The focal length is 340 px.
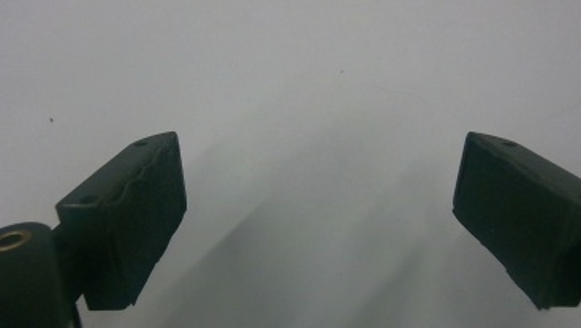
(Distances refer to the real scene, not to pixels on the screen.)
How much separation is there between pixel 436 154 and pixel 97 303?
0.12m

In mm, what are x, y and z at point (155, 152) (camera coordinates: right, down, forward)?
(-33, -3, 85)

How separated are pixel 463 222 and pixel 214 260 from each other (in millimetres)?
76

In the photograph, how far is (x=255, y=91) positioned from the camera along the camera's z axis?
0.15m

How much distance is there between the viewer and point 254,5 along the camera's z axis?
17.9 cm

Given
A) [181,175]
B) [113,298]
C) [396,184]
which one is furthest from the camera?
[396,184]

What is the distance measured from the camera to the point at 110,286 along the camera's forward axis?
6.8 cm

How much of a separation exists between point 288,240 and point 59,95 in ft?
0.39

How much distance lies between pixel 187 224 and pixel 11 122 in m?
0.09

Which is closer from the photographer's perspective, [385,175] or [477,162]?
[477,162]

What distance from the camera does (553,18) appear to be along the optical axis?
0.17 m

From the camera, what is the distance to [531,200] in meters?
0.07

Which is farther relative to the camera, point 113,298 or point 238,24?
point 238,24

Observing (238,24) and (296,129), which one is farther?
(238,24)

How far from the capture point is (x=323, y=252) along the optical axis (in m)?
0.11

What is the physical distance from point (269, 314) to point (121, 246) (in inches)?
2.06

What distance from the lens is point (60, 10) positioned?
180 millimetres

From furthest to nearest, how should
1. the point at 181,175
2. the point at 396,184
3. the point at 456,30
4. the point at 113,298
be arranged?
the point at 456,30 → the point at 396,184 → the point at 181,175 → the point at 113,298

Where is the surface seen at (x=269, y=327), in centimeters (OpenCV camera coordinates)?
(-0.6, 4.8, 10.0)

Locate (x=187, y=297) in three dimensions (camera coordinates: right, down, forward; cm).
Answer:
(-3.1, 4.1, 10.5)

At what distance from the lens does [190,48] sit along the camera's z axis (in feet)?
0.53

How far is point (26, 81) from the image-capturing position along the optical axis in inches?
6.06
